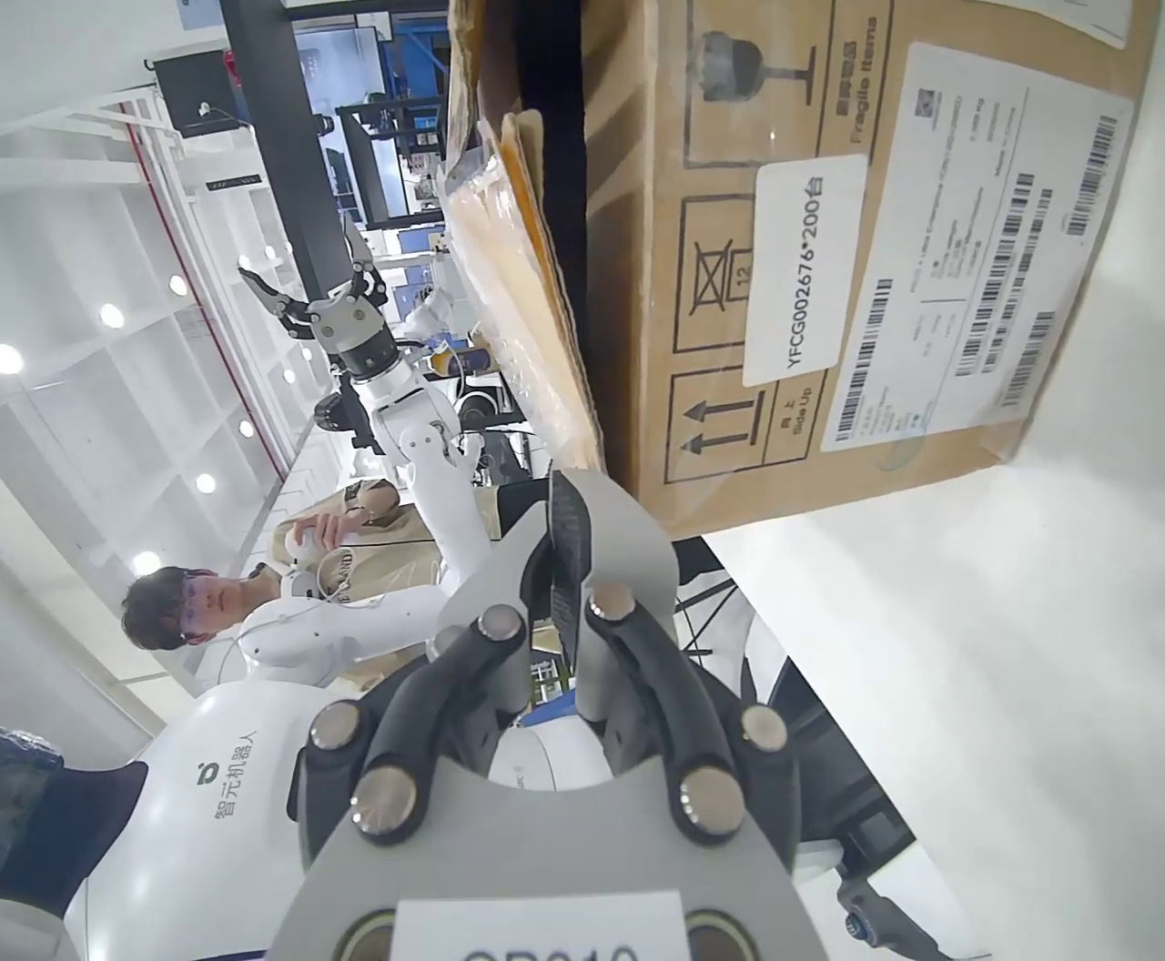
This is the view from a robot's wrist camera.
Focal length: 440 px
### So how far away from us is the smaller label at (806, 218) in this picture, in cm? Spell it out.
Ten centimetres.

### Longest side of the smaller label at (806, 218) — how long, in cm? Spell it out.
Five centimetres.

